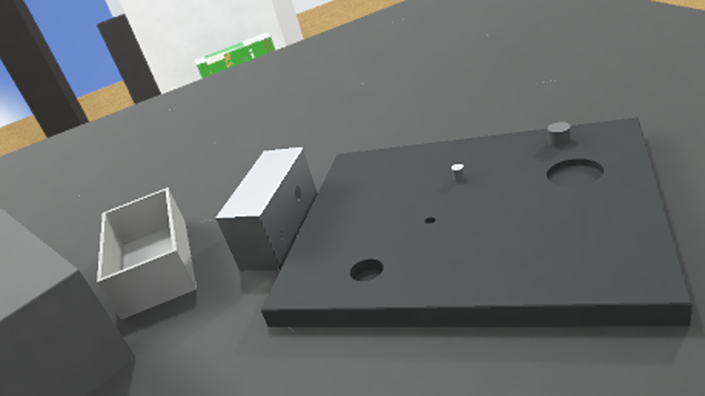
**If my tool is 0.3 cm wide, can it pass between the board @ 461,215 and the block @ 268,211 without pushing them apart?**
Yes.

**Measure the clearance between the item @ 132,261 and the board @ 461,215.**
5.5 cm.

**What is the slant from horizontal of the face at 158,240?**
1 deg.

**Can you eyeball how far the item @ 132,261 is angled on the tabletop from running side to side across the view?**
71 deg.

